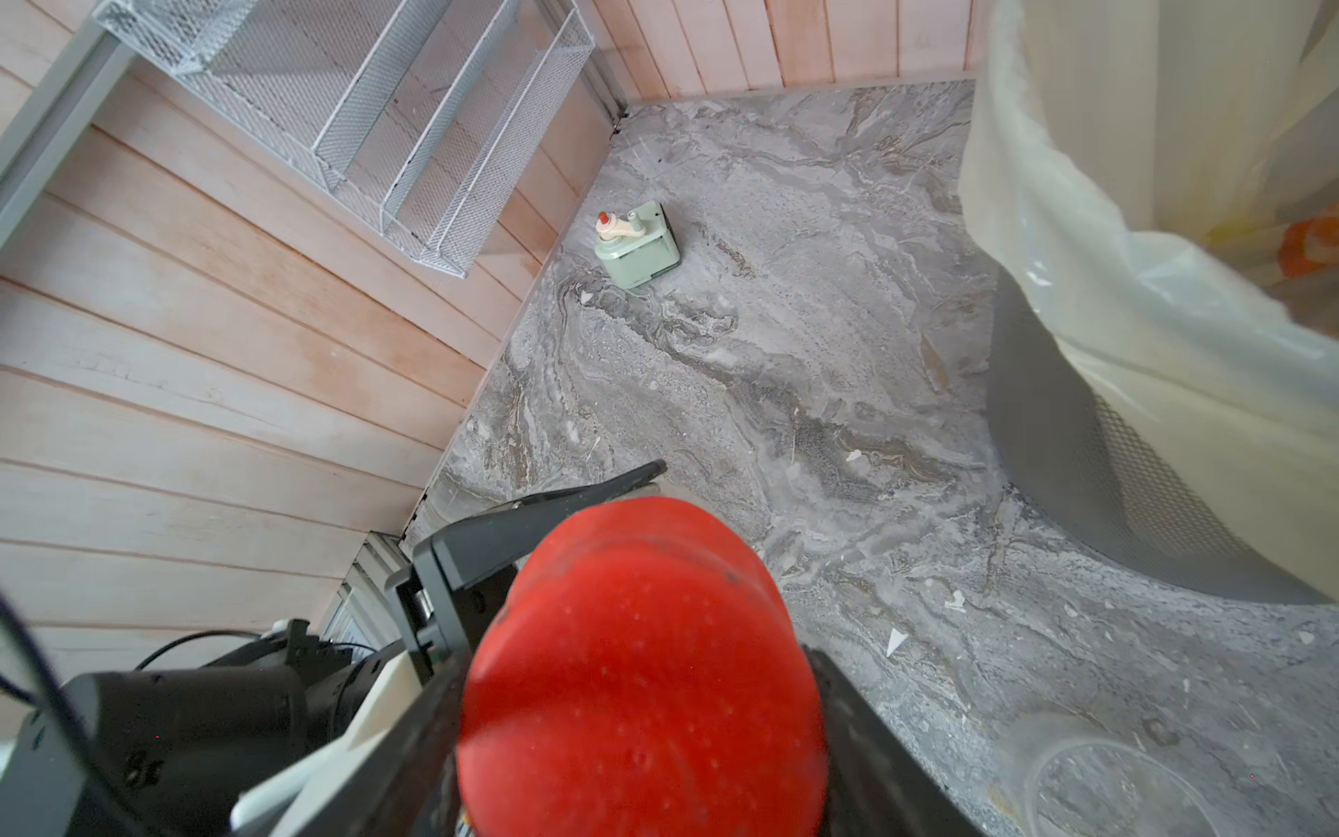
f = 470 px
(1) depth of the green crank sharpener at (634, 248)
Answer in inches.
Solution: Roughly 20.6 inches
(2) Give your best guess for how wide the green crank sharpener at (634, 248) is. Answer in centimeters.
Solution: Roughly 8.6 centimeters
